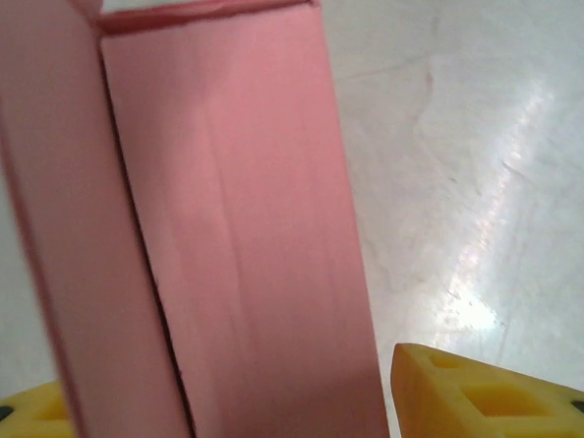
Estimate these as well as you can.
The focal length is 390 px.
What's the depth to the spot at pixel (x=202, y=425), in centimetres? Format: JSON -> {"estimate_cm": 6.6}
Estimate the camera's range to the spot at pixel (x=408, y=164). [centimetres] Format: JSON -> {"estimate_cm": 17.3}
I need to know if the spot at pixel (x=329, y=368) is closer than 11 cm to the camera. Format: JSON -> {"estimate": true}
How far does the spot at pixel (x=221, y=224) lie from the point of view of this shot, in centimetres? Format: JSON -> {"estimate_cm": 6.3}
